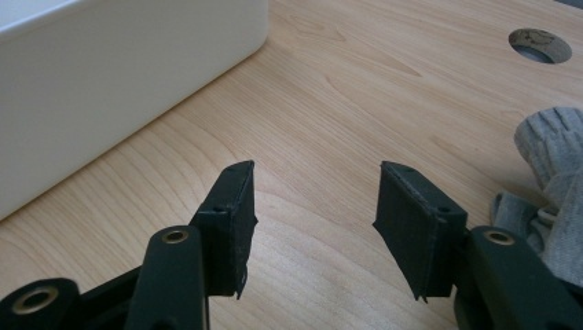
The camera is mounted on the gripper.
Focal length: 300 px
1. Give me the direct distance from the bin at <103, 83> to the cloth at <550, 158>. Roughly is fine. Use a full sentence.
The estimated distance from the cloth at <550, 158> to the bin at <103, 83> is 23 centimeters.
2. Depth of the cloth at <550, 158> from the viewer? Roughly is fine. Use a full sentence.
The picture puts the cloth at <550, 158> at a depth of 14 centimeters.
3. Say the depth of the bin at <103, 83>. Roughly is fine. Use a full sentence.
The estimated depth of the bin at <103, 83> from the camera is 17 centimeters.
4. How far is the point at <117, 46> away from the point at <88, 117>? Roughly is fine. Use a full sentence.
The straight-line distance between the point at <117, 46> and the point at <88, 117> is 5 centimeters.
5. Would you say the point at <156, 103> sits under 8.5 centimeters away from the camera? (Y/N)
N.
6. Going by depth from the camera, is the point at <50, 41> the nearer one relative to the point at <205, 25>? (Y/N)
Y.
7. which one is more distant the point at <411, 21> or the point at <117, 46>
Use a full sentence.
Of the point at <411, 21> and the point at <117, 46>, the one with the larger depth is the point at <411, 21>.
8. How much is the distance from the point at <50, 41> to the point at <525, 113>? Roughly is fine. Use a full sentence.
Going straight from the point at <50, 41> to the point at <525, 113> covers 30 centimeters.
